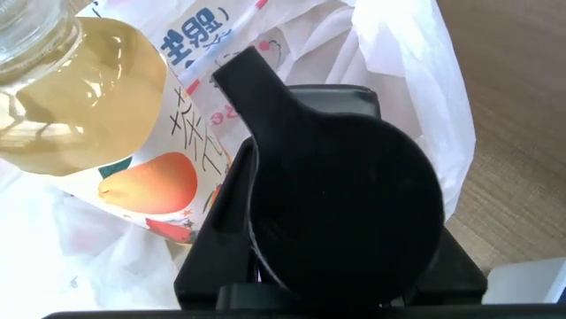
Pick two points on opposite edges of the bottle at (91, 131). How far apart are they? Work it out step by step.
True span ≈ 6.9 cm
Endpoints: (63, 190), (139, 32)
Apparent span = √((139 − 63)² + (190 − 32)²) = 175 px
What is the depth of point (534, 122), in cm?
23.0
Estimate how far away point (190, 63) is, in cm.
24.7
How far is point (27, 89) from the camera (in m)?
0.084
